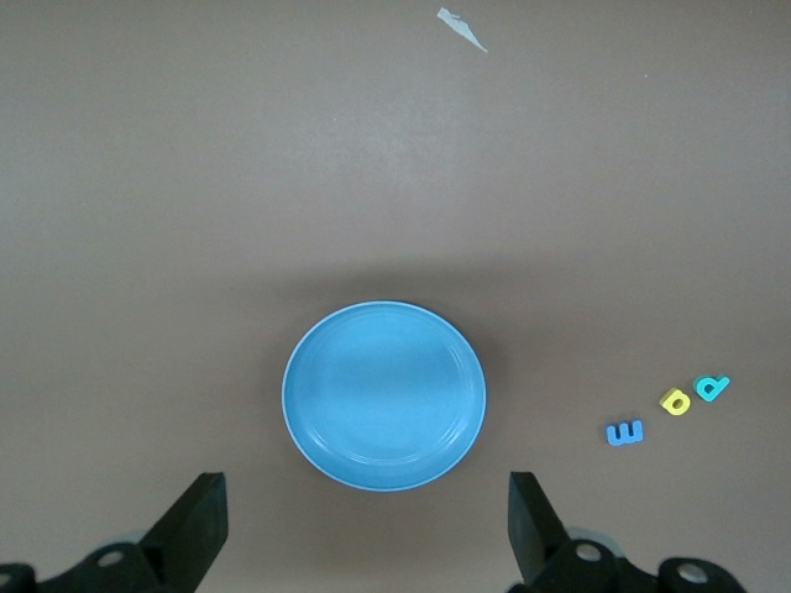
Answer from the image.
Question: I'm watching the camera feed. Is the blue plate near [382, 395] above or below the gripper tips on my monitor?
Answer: Above.

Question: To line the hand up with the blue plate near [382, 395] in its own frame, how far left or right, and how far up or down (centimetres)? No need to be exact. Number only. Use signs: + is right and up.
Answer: [-1, -6]

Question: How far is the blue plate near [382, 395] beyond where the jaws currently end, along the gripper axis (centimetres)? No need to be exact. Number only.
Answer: 31

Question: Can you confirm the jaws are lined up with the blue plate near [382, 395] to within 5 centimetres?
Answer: No.

